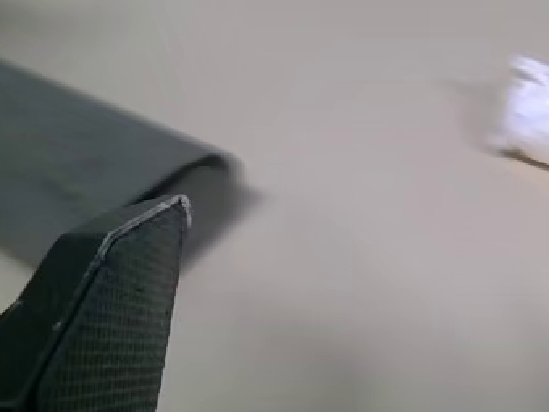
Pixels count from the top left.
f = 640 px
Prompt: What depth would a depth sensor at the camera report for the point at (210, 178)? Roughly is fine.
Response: approximately 22 centimeters

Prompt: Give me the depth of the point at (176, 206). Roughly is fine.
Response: approximately 10 centimeters

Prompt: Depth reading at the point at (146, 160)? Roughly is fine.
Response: approximately 21 centimeters

